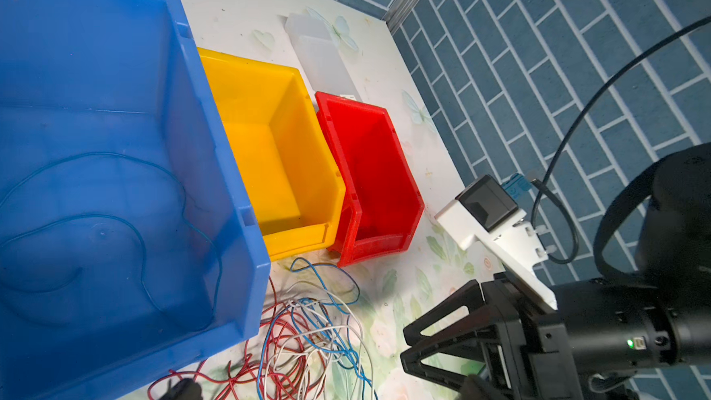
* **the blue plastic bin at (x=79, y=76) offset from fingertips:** Left: 192 millimeters; up: 91 millimeters; forward: 173 millimeters.
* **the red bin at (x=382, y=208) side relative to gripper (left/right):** Right.
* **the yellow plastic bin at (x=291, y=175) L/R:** Left.
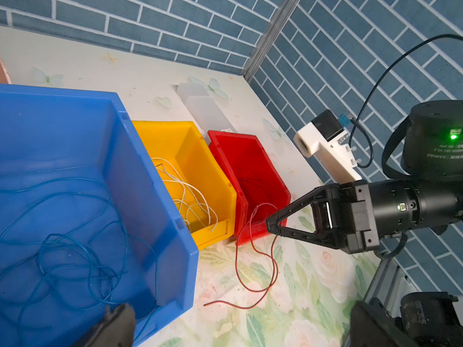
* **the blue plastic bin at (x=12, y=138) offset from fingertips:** Left: 228 millimeters; up: 21 millimeters; forward: 156 millimeters.
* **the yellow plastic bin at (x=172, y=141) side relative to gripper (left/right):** Left.
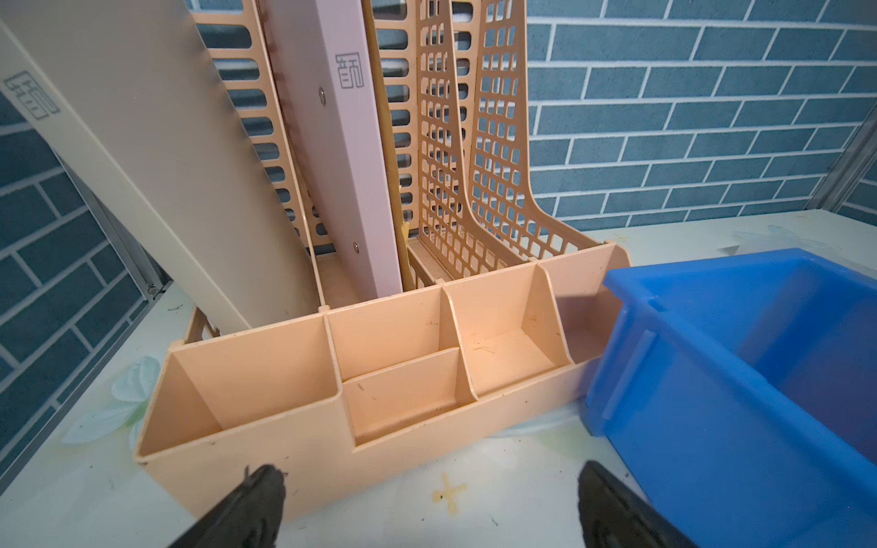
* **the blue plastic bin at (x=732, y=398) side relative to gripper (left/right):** Right.
